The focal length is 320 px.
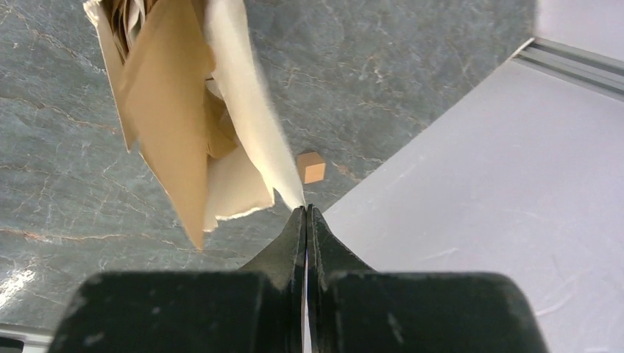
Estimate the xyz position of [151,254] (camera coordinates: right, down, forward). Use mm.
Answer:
(-183, 88, 364)

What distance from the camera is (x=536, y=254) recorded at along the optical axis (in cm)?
35.0

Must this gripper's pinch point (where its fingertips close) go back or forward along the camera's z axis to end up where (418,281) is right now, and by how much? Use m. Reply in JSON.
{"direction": "back", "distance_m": 0.116}

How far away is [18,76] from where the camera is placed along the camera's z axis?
8.59 inches

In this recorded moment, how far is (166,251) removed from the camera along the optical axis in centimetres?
37.2

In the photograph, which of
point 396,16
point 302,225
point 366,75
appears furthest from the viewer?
point 366,75

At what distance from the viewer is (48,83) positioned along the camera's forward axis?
0.228m

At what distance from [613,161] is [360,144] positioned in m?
0.285

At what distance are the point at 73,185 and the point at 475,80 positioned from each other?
0.485m

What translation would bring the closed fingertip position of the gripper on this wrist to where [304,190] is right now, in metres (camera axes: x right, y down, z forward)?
(-0.007, 0.000, 0.264)

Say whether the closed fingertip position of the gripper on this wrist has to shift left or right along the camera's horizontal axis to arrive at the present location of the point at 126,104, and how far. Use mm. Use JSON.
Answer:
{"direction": "left", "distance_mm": 74}

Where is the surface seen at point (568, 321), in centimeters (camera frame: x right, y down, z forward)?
(25.2, 14.0, 30.8)

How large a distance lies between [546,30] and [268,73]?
40.5 centimetres

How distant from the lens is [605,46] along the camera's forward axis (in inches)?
15.35

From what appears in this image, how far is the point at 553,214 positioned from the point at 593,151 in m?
0.094

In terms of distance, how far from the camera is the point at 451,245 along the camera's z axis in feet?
1.305

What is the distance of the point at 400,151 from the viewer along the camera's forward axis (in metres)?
0.457

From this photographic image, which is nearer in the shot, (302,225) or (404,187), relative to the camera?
(302,225)

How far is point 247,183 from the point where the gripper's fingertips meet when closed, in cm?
8.8

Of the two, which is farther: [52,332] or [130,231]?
[52,332]

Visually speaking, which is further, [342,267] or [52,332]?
[52,332]

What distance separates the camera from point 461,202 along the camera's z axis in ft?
1.383

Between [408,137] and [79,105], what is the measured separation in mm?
374

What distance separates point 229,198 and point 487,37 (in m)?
0.380

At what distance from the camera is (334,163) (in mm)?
409

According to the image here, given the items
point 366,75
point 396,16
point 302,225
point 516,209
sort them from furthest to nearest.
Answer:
point 516,209, point 366,75, point 396,16, point 302,225

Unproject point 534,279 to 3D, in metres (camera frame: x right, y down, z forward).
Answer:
(0.241, 0.110, 0.338)
